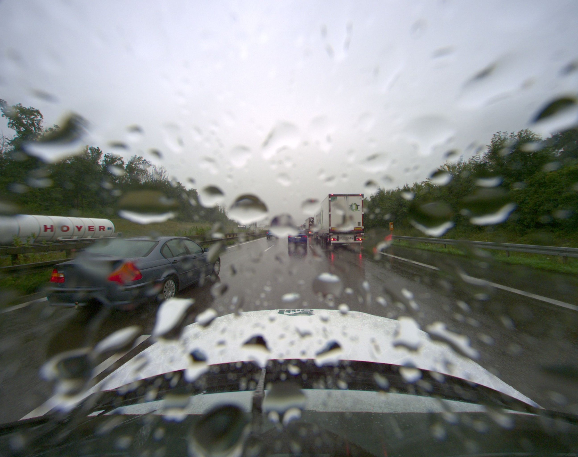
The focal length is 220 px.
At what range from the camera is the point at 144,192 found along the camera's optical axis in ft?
238

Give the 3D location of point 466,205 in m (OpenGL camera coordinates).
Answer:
(13.35, 1.64, -16.61)

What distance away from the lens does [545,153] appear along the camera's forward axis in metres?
12.5

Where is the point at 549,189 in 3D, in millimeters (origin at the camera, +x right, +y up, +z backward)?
(12431, 1811, -10499)

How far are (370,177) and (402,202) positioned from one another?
14595mm

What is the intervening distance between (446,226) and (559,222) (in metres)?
8.68

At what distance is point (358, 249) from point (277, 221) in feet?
53.2

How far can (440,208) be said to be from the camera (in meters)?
19.4

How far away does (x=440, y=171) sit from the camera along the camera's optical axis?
2093cm

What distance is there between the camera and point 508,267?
9033 mm

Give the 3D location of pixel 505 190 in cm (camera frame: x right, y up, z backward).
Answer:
(1356, 233, -1379)

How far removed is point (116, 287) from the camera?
11.0ft

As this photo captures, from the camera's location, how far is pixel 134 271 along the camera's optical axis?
352 centimetres

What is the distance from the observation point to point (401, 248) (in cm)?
1801

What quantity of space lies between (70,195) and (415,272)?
269ft

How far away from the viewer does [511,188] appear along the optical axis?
13.3m

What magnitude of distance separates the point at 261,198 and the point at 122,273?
128ft

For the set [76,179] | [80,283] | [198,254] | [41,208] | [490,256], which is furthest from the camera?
[76,179]

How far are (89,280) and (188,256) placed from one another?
2114 mm

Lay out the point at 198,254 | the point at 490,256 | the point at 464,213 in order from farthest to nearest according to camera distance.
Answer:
the point at 464,213, the point at 490,256, the point at 198,254

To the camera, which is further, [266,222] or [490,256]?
[266,222]

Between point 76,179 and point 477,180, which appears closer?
point 477,180

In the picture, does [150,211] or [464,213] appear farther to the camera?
[150,211]
